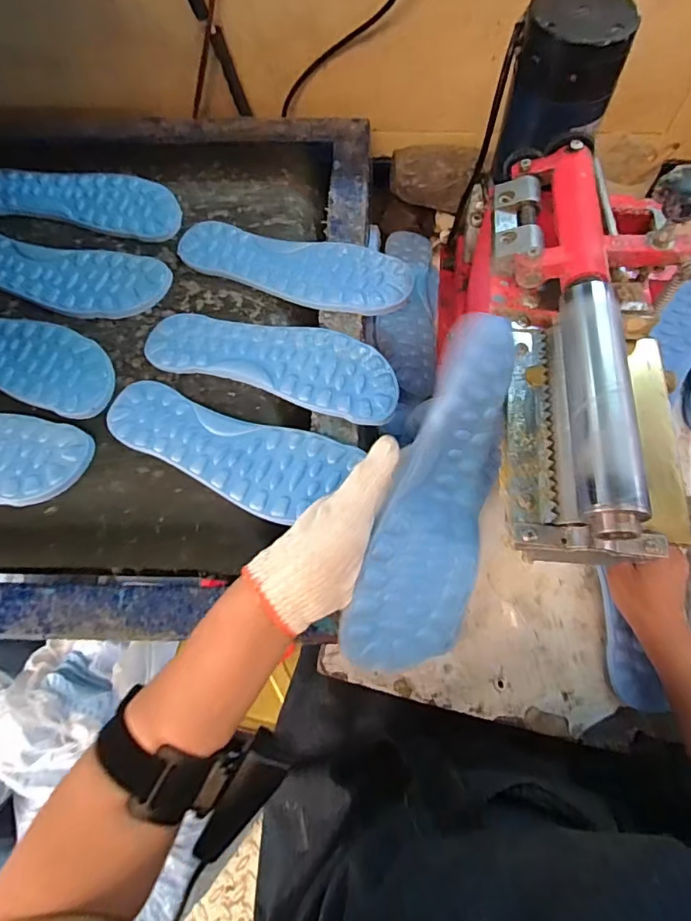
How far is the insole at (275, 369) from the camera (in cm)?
47.5
